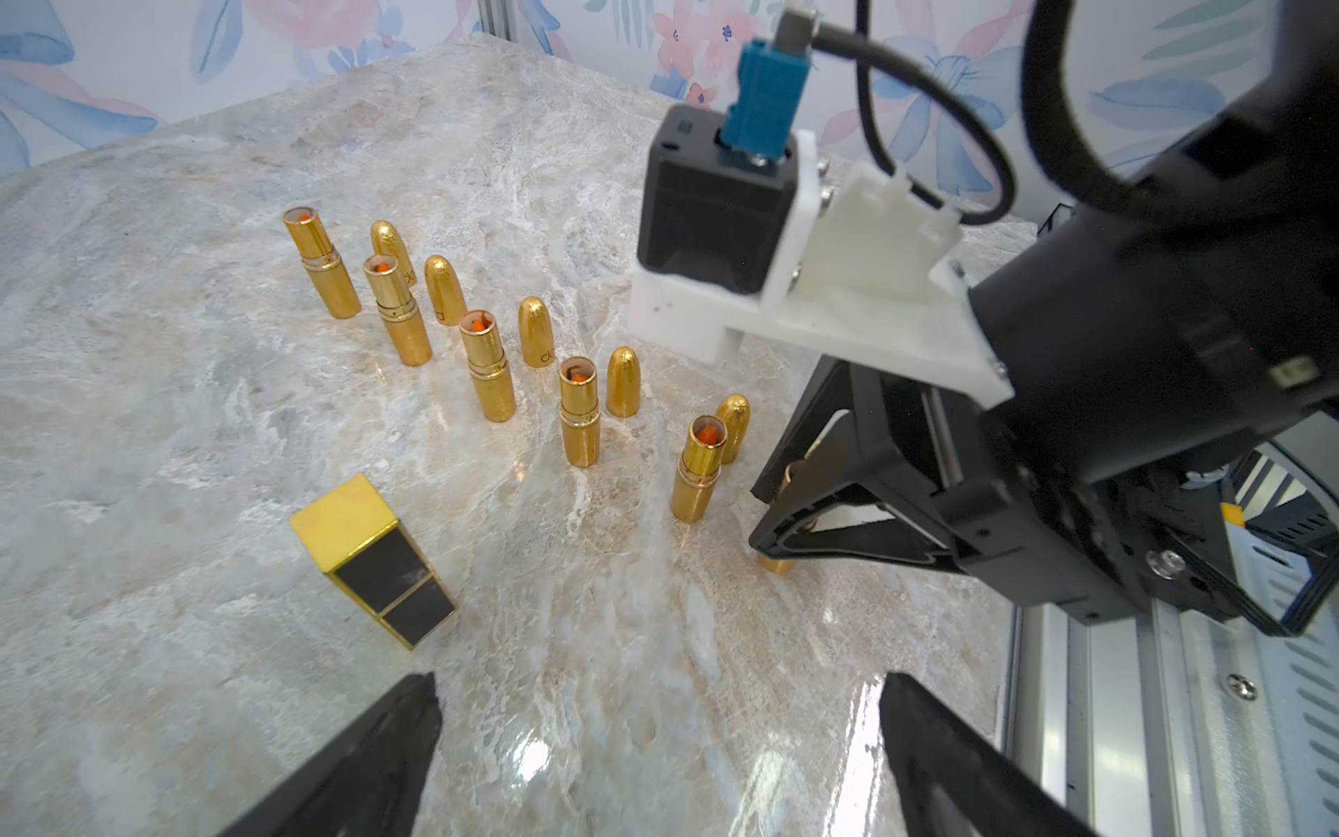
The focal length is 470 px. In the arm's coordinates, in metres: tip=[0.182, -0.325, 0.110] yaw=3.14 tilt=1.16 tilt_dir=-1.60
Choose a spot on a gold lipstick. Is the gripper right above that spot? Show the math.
Gold lipstick: pixel (323, 263)
Where the gripper would land: (641, 758)
Offset right in the image: about -0.189 m
Offset up in the image: about 0.218 m
Image right, in the arm's axes = (cos(yaw), sin(yaw)) = (cos(3.14), sin(3.14)) = (-1.000, 0.002)
Image up, in the arm's axes = (-sin(yaw), cos(yaw)) = (-0.002, -1.000)
Move = offset right * image right + offset up * image up = -0.189 * (-1.000, 0.002) + 0.218 * (-0.002, -1.000) = (0.189, -0.218) m
Goal = tip + move = (0.182, -0.325) + (0.189, -0.218) = (0.371, -0.543) m
Distance to move = sqrt(0.189^2 + (-0.218)^2) = 0.289 m
Lined up (within 0.02 m)? 0.289 >= 0.02, so no
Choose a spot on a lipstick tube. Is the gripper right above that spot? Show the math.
Lipstick tube: pixel (383, 271)
Where the gripper would land: (641, 758)
Offset right in the image: about -0.135 m
Offset up in the image: about 0.183 m
Image right, in the arm's axes = (cos(yaw), sin(yaw)) = (cos(3.14), sin(3.14)) = (-1.000, 0.002)
Image up, in the arm's axes = (-sin(yaw), cos(yaw)) = (-0.002, -1.000)
Move = offset right * image right + offset up * image up = -0.135 * (-1.000, 0.002) + 0.183 * (-0.002, -1.000) = (0.135, -0.183) m
Goal = tip + move = (0.182, -0.325) + (0.135, -0.183) = (0.317, -0.508) m
Distance to move = sqrt(0.135^2 + (-0.183)^2) = 0.227 m
Lined up (within 0.02 m)? 0.227 >= 0.02, so no
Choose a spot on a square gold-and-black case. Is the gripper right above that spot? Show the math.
Square gold-and-black case: pixel (360, 545)
Where the gripper would land: (641, 758)
Offset right in the image: about -0.085 m
Offset up in the image: about 0.040 m
Image right, in the arm's axes = (cos(yaw), sin(yaw)) = (cos(3.14), sin(3.14)) = (-1.000, 0.002)
Image up, in the arm's axes = (-sin(yaw), cos(yaw)) = (-0.002, -1.000)
Move = offset right * image right + offset up * image up = -0.085 * (-1.000, 0.002) + 0.040 * (-0.002, -1.000) = (0.085, -0.040) m
Goal = tip + move = (0.182, -0.325) + (0.085, -0.040) = (0.267, -0.365) m
Distance to move = sqrt(0.085^2 + (-0.040)^2) = 0.094 m
Lined up (within 0.02 m)? 0.094 >= 0.02, so no
